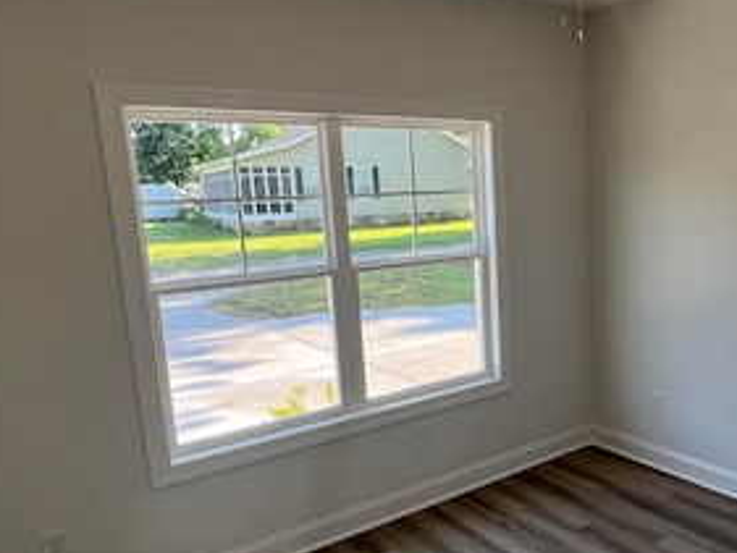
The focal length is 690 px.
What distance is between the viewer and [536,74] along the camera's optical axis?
3.53m

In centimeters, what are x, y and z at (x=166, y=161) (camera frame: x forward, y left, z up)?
(290, 71, 42)

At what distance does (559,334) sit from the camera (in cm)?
377

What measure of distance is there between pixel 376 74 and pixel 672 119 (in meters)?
1.43

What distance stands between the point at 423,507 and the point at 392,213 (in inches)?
56.7

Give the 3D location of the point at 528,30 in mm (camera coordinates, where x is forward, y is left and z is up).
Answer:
(3493, -833, 1241)

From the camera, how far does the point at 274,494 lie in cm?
307

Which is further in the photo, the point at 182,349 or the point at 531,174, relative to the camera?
the point at 531,174

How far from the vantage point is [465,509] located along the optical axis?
3316 mm

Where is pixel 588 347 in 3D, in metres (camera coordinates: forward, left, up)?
(3.87, -1.30, -0.42)

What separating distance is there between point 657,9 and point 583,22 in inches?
18.6

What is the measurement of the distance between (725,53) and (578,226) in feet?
3.87

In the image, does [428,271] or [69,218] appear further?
[428,271]

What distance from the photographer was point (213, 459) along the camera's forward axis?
9.65ft

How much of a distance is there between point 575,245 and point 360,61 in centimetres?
152

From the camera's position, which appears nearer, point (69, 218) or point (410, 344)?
point (69, 218)

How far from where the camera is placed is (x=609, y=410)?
3.80 meters

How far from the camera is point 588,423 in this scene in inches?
155

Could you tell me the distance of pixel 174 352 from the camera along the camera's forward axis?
116 inches

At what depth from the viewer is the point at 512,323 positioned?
11.8ft

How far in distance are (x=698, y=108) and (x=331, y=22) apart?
169cm
